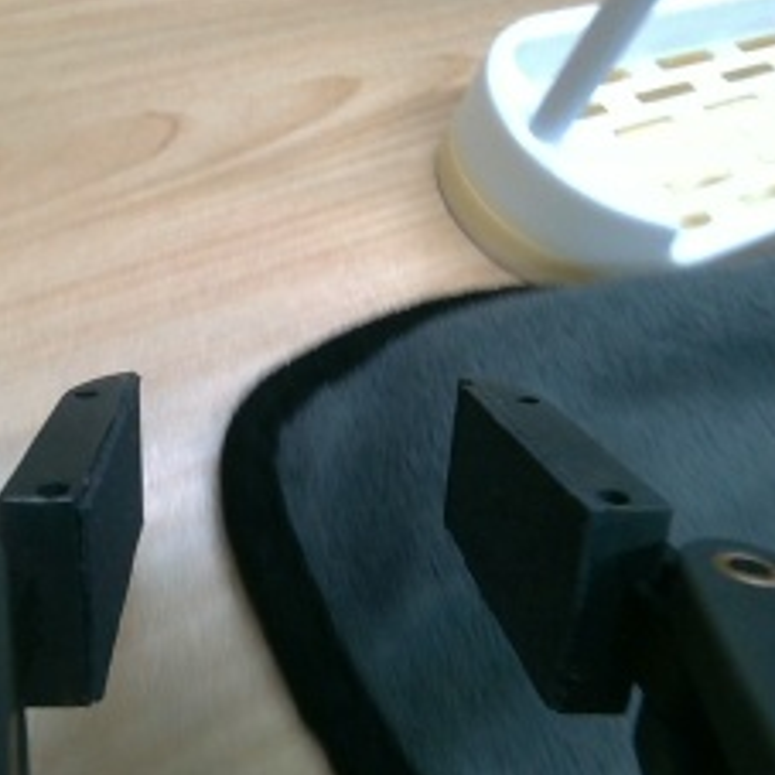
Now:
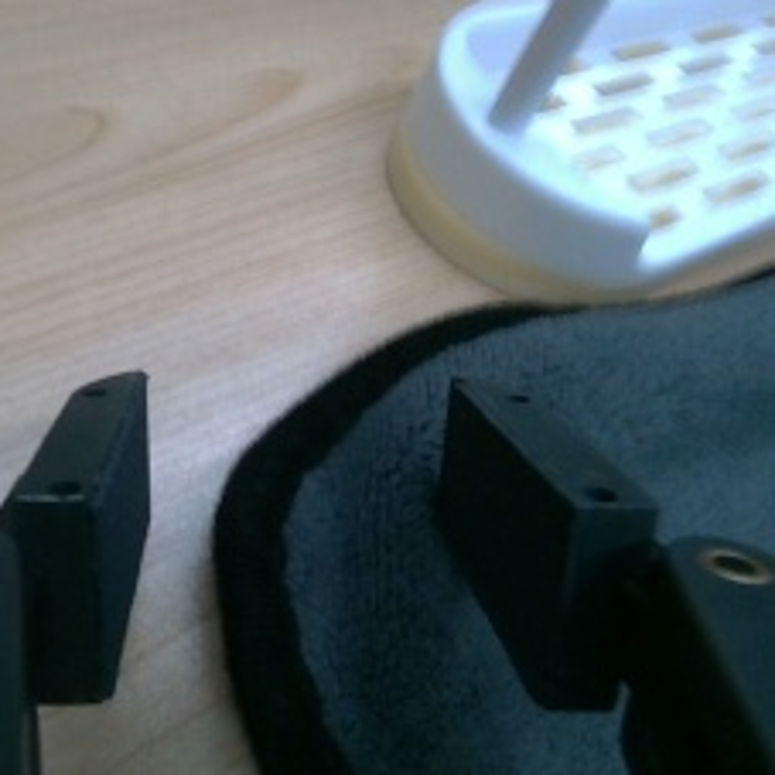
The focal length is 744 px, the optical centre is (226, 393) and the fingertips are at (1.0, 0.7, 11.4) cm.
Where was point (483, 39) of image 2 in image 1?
[530, 50]
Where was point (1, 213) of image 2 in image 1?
[88, 208]
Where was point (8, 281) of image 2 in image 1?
[94, 268]
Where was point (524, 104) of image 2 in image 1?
[565, 111]
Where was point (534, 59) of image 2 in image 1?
[577, 69]
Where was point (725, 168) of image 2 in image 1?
[761, 173]
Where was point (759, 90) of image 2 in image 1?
out of view
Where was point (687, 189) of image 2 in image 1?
[722, 192]
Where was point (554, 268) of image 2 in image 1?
[585, 265]
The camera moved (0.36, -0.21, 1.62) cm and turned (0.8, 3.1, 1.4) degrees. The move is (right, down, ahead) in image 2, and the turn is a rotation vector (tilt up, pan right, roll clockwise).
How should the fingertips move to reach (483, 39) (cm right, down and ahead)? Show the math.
Match in image 1: (530, 50)
Lens distortion: small
Corrected for the turn = (530, 50) rotated by (-0.8, -3.1, -1.4) degrees = (474, 63)
Parallax in y = 63 - 39 = 24 px
Pixels from centre = 63 - 393 = -330 px
Depth = (focal length · move down - pixels from centre · move ahead) / parallax = (744 · (-0.21) - (-330) · 1.62) / 24 = (-156.24 - (-534.6)) / 24 = 378.36 / 24 = 15.8 cm
Right of the camera = (x - centre x) · depth / focal length = (483 - 226) · 15.8 / 744 = 5.5 cm
Down from the camera = (y - centre y) · depth / focal length = (39 - 393) · 15.8 / 744 = -7.5 cm
Offset = (right, down, depth) - fingertips = (5.5, -7.5, 15.8) - (1.0, 0.7, 11.4) = (4.5, -8.2, 4.4) cm
If I closed now, would that point be between the fingertips? no
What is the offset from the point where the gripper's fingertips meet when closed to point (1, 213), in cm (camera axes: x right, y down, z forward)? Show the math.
Match in image 1: (88, 208)
Lens distortion: small
Corrected for the turn = (88, 208) rotated by (-0.8, -3.1, -1.4) degrees = (42, 221)
Parallax in x = 42 - 1 = 41 px
Pixels from centre = 42 - 226 = -184 px
Depth = (focal length · move right - pixels from centre · move ahead) / parallax = (744 · 0.36 - (-184) · 1.62) / 41 = (267.84 - (-298.08)) / 41 = 565.92 / 41 = 13.8 cm
Right of the camera = (x - centre x) · depth / focal length = (1 - 226) · 13.8 / 744 = -4.2 cm
Down from the camera = (y - centre y) · depth / focal length = (213 - 393) · 13.8 / 744 = -3.3 cm
Offset = (right, down, depth) - fingertips = (-4.2, -3.3, 13.8) - (1.0, 0.7, 11.4) = (-5.2, -4.0, 2.4) cm
If I closed now, would that point be between the fingertips? no
